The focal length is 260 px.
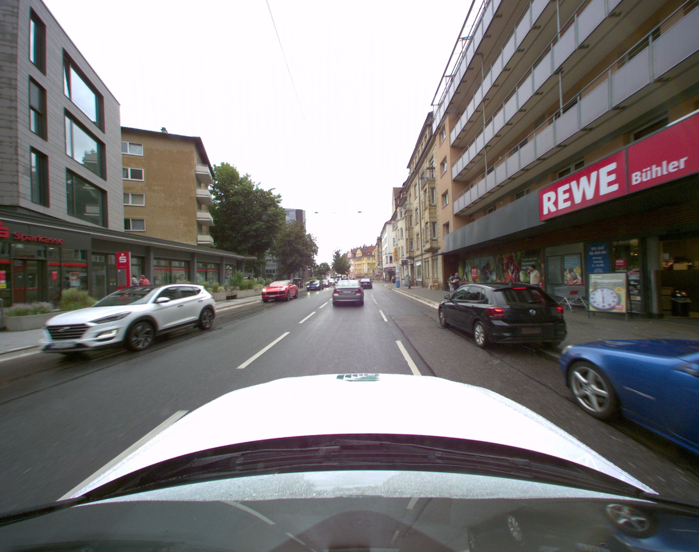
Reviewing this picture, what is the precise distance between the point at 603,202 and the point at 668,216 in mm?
1977

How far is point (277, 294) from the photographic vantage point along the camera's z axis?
1990 centimetres

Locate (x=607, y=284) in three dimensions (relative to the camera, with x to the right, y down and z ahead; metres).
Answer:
(7.81, 0.29, 8.08)

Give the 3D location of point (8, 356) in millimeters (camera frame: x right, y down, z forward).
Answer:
(-8352, 1962, 6308)

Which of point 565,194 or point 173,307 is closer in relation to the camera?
point 173,307

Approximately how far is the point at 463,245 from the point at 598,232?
24.7ft

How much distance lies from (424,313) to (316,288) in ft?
90.0

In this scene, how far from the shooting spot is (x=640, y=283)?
25.6 ft

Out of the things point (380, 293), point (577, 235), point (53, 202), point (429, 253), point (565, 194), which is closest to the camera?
point (565, 194)

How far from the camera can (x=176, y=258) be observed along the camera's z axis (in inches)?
884

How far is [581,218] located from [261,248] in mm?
39882

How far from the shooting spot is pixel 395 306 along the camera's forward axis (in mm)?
13703

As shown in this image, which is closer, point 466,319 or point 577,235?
point 466,319

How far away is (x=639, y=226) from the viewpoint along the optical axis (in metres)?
7.77

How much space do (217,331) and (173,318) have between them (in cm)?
137

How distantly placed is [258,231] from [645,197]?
127ft

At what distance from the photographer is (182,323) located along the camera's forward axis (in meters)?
7.82

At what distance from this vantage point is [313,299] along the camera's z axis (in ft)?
63.6

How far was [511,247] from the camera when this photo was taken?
570 inches

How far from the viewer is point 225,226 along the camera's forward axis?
125 feet

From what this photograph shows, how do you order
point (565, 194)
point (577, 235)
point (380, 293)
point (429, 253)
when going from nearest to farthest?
1. point (565, 194)
2. point (577, 235)
3. point (380, 293)
4. point (429, 253)

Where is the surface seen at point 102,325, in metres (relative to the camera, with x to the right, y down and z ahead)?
(-5.77, 1.16, 5.98)

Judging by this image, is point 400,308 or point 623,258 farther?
point 400,308
